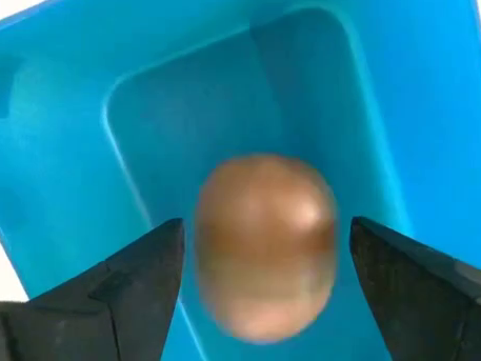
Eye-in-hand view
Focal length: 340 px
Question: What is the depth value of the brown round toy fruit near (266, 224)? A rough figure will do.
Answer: 4 in

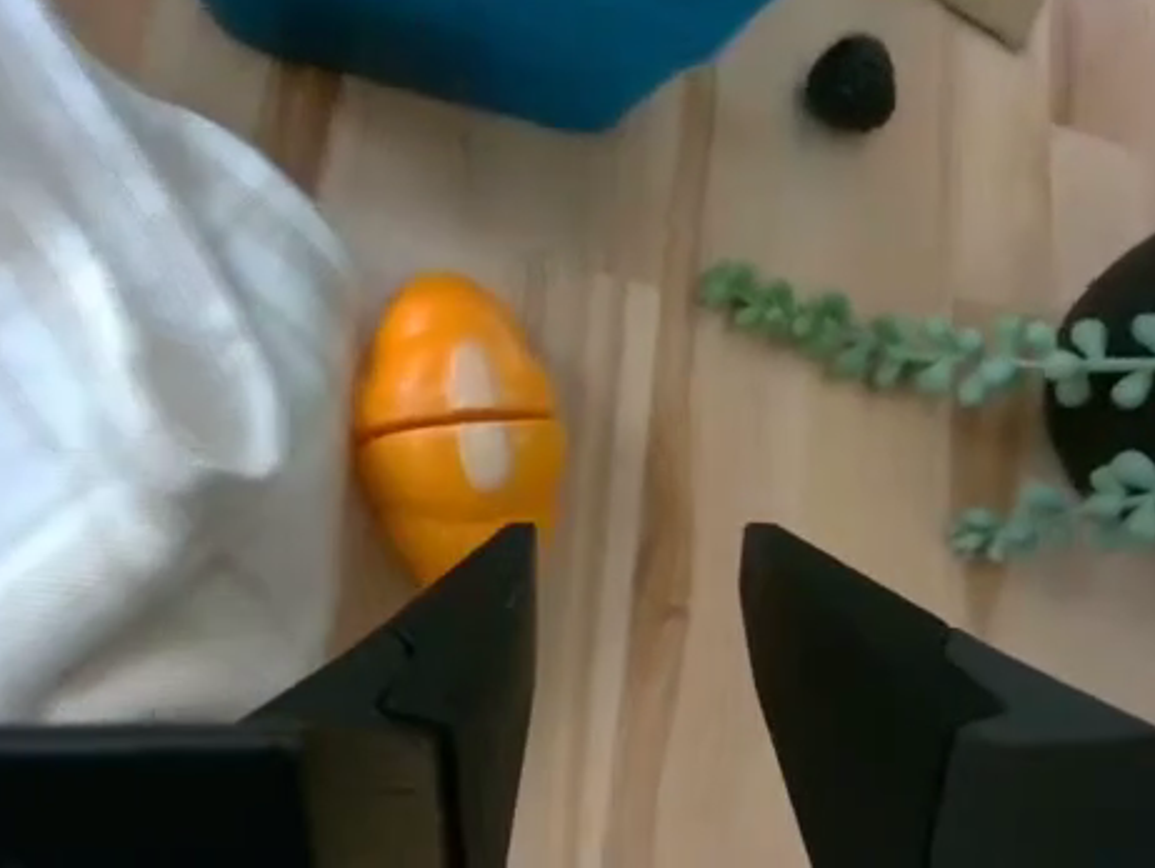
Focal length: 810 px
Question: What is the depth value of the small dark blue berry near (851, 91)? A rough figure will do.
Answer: 9 in

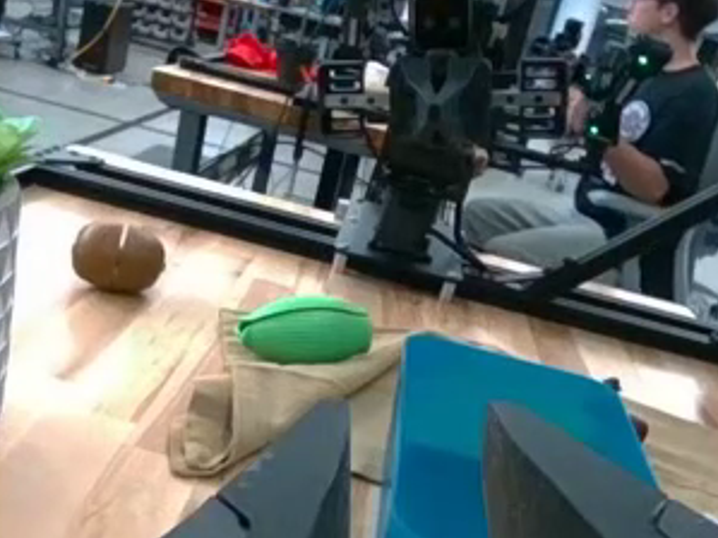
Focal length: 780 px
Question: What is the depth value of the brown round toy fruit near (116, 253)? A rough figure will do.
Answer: 22 in

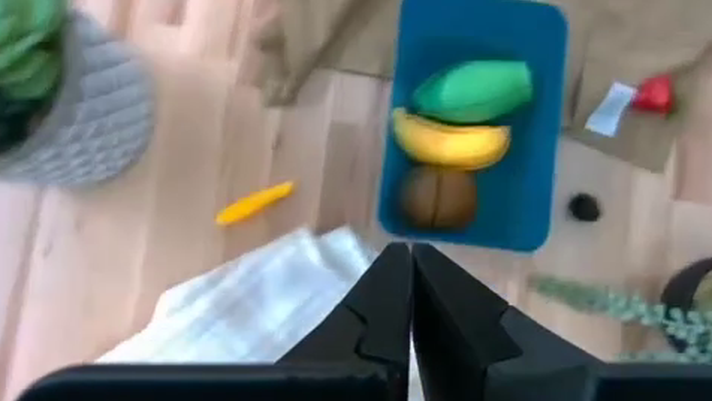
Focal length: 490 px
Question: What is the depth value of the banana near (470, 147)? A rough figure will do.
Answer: 15 in

